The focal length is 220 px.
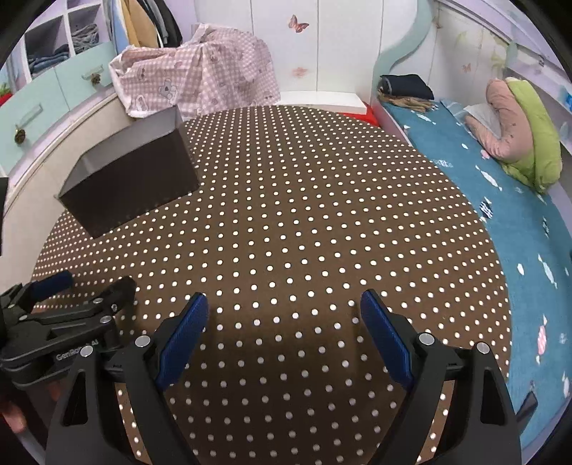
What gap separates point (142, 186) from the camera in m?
0.17

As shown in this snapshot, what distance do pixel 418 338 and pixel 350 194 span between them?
0.14m

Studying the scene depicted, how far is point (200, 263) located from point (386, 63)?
1576 millimetres

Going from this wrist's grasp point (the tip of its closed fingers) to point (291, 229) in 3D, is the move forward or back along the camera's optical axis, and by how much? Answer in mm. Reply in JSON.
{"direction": "forward", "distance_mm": 38}

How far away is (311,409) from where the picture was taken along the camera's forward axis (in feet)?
0.31

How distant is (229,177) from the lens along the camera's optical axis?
0.689 ft

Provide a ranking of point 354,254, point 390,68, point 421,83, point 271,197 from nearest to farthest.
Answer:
point 354,254, point 271,197, point 421,83, point 390,68

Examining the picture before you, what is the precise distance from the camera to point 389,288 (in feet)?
0.43

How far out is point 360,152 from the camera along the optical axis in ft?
0.73

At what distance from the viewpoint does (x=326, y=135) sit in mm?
251

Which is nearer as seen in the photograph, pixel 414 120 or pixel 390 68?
pixel 414 120

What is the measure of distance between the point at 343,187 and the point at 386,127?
3.813ft

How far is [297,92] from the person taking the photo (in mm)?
1219

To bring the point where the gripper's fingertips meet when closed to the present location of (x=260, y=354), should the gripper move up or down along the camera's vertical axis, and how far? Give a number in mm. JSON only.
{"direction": "down", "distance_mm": 30}

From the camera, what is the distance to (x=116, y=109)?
62.0cm

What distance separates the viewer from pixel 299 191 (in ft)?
0.62

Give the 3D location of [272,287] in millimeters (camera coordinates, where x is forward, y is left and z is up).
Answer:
(140, 6, -31)

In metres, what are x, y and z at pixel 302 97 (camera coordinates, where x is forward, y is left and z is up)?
(1.146, -0.127, 0.856)

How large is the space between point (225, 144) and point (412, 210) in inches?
8.79

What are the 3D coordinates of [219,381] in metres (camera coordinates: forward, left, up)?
(0.106, 0.036, -0.083)

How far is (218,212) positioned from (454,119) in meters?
1.59

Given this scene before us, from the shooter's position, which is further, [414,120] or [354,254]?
[414,120]

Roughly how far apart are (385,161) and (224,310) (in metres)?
0.21

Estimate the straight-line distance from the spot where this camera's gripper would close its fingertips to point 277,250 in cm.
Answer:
3.9

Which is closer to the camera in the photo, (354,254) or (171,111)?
(354,254)

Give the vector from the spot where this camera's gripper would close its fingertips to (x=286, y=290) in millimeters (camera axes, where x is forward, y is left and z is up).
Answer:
(9, -2, 3)

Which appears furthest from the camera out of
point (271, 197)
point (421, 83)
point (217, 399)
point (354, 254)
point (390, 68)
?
point (390, 68)
